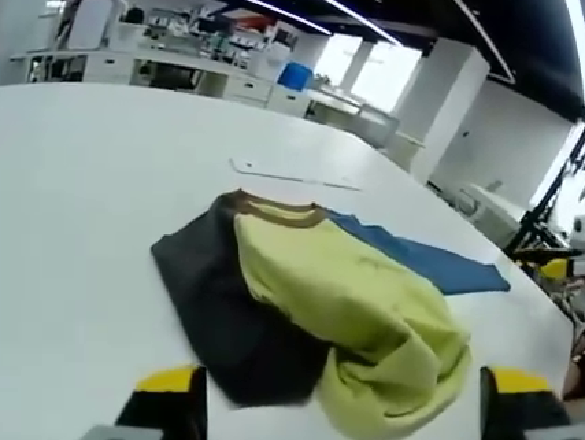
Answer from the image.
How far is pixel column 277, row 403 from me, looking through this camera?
Approximately 0.171 metres.
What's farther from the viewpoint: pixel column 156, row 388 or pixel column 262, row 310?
Pixel column 262, row 310 sits farther back.
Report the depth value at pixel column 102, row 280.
The camera is 0.204 metres from pixel column 102, row 280.
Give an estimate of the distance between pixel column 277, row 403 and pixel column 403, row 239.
Roughly 0.386 metres in a straight line.
